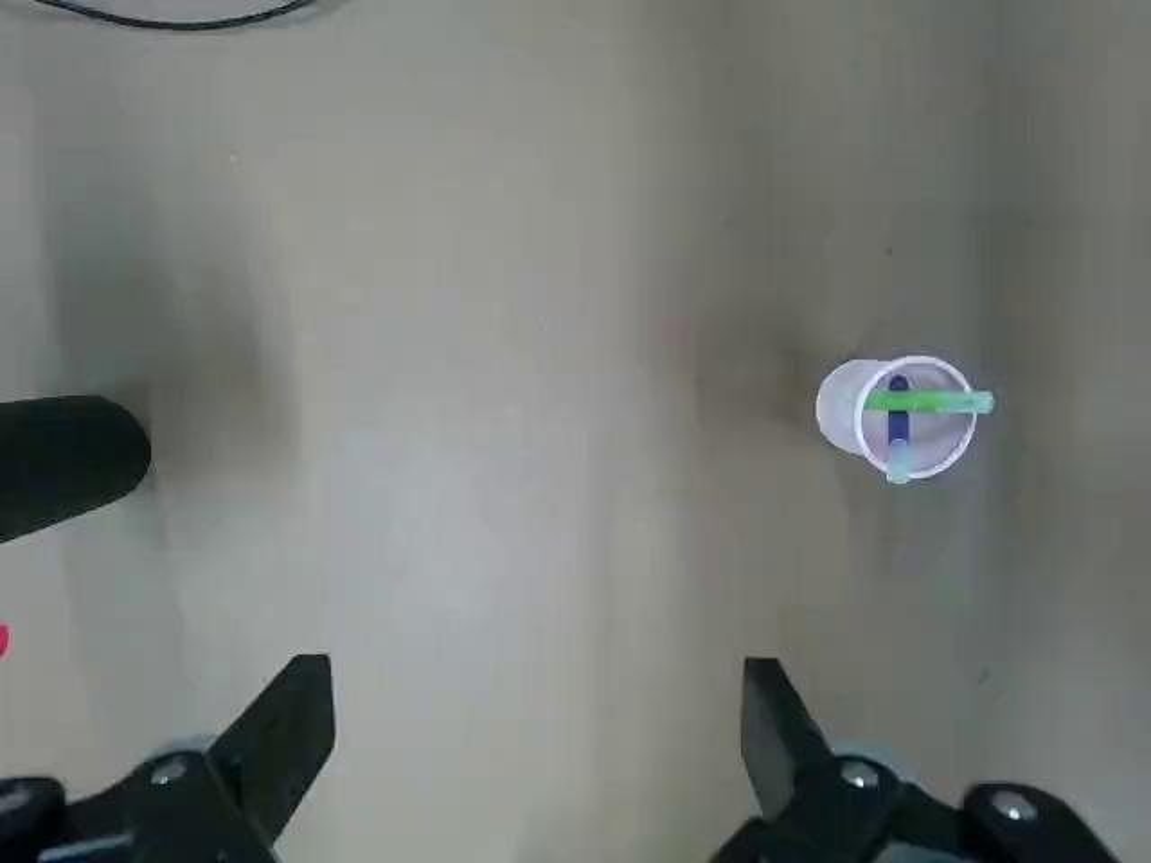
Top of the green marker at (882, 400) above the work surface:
11.5 cm.
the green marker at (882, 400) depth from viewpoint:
54.0 cm.
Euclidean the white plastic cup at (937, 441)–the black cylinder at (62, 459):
63.6 cm.
